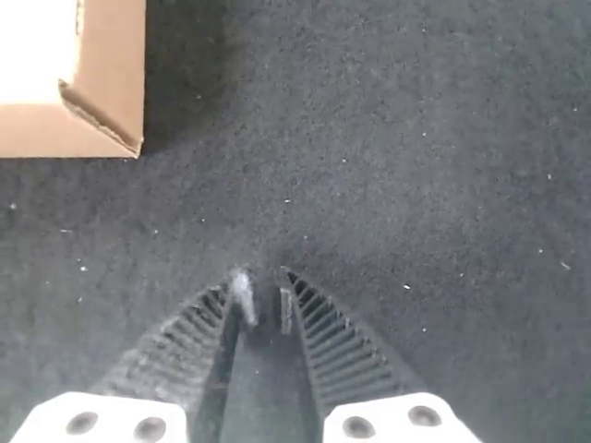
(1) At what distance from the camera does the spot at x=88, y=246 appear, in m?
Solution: Approximately 0.141 m.
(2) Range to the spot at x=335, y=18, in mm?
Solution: Approximately 149 mm.
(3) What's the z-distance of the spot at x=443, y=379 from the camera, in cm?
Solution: Approximately 13.8 cm.
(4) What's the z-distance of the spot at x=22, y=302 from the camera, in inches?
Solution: Approximately 5.5 in.
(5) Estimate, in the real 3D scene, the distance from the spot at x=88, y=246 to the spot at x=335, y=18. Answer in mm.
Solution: Approximately 117 mm.
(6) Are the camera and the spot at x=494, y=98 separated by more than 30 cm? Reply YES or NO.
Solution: NO.
